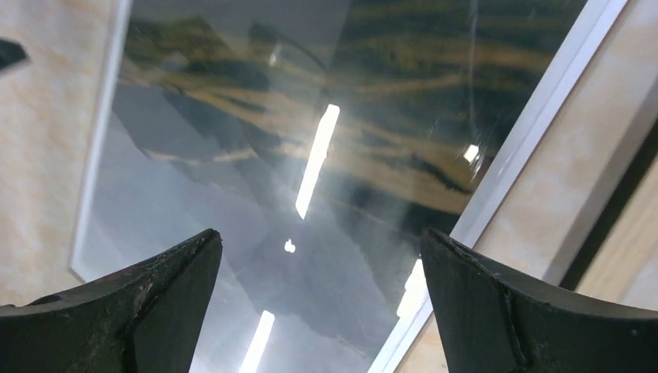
Operator: I'd like the distance from the camera to the spot at pixel (340, 306).
Robot: Around 21.1 centimeters.
Operator: What distance is the spot at pixel (111, 16) from the camera at?
Robot: Around 26.3 centimeters.
Operator: Of the spot at pixel (256, 78) and the spot at pixel (156, 275), which has the smaller depth?
Robot: The spot at pixel (156, 275).
Operator: Quick one: depth of the spot at pixel (448, 152)?
Robot: Around 17.2 centimeters.
Operator: I want to know how far the spot at pixel (163, 82) is from the camera.
Robot: Around 24.7 centimeters.
Operator: Depth reading at the spot at pixel (161, 229)?
Robot: Around 27.0 centimeters.
Operator: Report the point-to-point distance between the spot at pixel (163, 82) and the spot at pixel (256, 78).
Robot: Around 8.5 centimeters.
